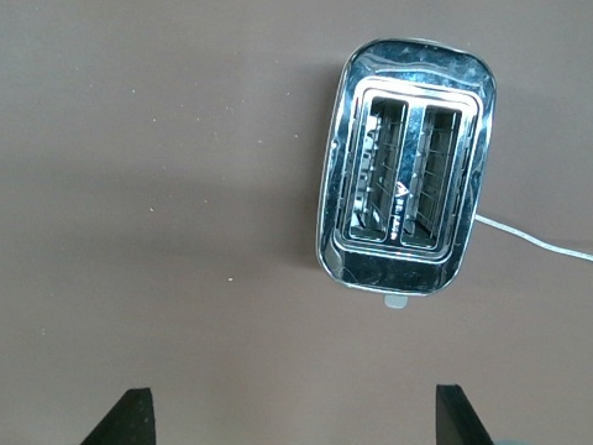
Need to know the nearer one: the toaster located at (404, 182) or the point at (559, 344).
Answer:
The toaster located at (404, 182)
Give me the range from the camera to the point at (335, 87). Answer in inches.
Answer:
24.0 inches
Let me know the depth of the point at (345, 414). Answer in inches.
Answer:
27.5 inches
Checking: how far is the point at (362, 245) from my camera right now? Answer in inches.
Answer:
18.2 inches
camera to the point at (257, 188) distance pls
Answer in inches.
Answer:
25.3 inches
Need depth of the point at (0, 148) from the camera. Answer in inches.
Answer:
25.6 inches
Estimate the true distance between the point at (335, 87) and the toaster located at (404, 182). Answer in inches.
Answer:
8.5 inches
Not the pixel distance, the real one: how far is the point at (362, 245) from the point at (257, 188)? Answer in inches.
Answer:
8.8 inches
